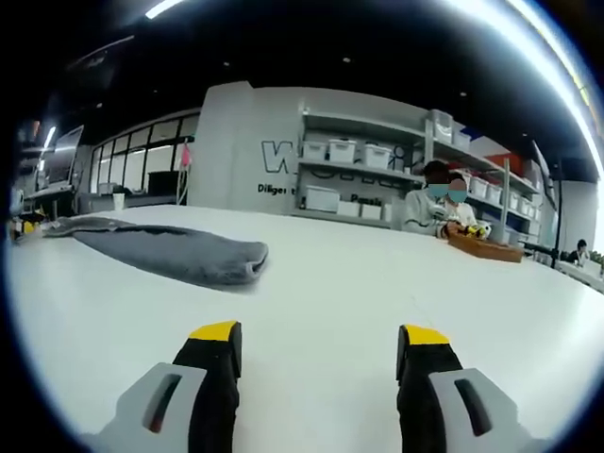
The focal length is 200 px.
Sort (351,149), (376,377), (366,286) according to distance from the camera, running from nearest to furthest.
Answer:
(376,377)
(366,286)
(351,149)

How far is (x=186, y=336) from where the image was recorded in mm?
121

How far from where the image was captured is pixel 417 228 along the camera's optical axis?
1206mm

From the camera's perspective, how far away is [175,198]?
2.528 metres

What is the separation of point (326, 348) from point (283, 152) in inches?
109.61

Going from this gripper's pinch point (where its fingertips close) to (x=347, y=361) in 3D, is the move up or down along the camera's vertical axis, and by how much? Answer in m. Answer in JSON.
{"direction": "down", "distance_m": 0.040}

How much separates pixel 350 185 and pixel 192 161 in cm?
238.3

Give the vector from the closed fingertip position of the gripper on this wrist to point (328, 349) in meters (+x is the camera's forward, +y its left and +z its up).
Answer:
(0.012, -0.001, -0.036)

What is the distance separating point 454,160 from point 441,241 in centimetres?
243.5

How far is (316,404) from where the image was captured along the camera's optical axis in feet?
0.283

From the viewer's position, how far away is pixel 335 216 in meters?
2.189

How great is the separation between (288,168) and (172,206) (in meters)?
1.877

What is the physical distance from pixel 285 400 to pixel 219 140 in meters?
3.104

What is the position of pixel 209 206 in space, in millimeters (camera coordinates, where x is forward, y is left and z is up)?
(2632, 1505, 423)

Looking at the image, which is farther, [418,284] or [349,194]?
[349,194]

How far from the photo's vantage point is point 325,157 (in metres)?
2.174

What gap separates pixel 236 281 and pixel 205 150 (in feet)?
9.866

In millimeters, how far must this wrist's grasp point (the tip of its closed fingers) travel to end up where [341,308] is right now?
87

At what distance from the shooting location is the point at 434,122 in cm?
185.4

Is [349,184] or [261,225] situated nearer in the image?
[261,225]

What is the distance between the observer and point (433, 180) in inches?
49.26

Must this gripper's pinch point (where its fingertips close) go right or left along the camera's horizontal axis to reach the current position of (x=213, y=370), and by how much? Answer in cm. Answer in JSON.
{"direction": "left", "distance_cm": 5.3}

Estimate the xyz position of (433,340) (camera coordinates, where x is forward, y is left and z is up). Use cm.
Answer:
(7.7, -6.1, -5.3)

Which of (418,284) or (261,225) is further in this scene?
(261,225)

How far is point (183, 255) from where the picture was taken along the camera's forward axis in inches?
9.95

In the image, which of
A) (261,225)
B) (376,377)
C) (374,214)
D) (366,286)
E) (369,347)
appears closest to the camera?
(376,377)

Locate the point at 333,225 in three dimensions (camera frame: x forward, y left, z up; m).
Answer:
(0.905, -0.094, 0.045)
